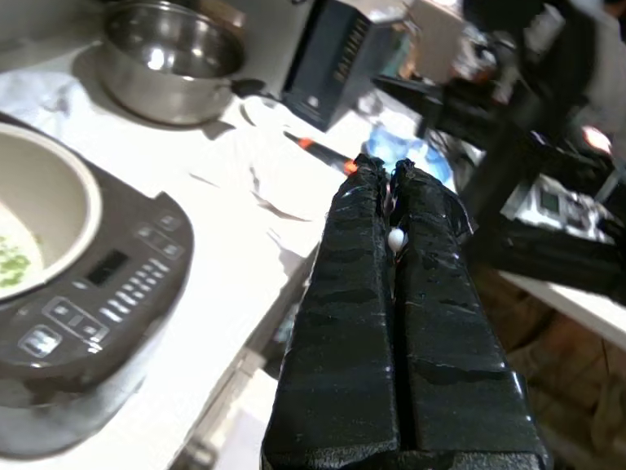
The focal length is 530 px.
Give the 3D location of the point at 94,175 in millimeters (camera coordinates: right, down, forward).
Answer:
(-227, -62, 568)

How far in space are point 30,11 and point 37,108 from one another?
16.8cm

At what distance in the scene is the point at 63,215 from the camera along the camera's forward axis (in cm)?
61.4

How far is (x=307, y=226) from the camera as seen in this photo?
35.59 inches

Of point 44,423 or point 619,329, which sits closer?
point 44,423

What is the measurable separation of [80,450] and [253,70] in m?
0.772

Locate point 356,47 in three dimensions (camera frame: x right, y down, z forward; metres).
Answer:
(0.082, -0.342, 0.970)

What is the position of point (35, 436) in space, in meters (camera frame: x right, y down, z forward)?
(-0.232, 0.170, 0.459)

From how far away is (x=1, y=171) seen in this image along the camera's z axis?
1.966 ft

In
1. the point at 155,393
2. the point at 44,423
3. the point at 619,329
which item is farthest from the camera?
the point at 619,329

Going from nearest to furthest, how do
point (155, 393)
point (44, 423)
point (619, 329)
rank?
point (44, 423)
point (155, 393)
point (619, 329)

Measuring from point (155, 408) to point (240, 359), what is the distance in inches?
5.23

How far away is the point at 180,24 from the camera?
1.031 meters

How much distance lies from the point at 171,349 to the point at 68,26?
656 mm

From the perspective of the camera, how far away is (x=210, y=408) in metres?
0.645

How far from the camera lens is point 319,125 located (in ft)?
3.574

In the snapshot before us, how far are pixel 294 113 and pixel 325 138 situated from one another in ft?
0.281

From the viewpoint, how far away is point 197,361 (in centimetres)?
67.0

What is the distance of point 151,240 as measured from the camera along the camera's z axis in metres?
0.534

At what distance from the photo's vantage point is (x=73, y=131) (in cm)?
86.4

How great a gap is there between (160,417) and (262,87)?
0.674 metres

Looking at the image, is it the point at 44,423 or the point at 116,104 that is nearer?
the point at 44,423
